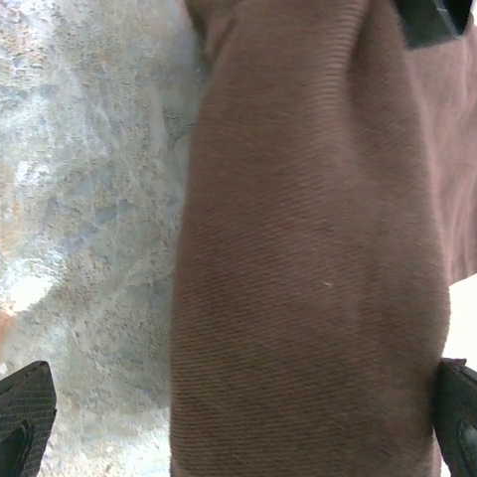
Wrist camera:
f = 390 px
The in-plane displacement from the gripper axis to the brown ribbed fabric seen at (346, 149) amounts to 2 centimetres to the right and 5 centimetres up.
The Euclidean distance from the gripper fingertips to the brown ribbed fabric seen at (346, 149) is 6 centimetres.
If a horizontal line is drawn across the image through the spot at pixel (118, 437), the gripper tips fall above it.
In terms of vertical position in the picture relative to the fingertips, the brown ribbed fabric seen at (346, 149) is further up.
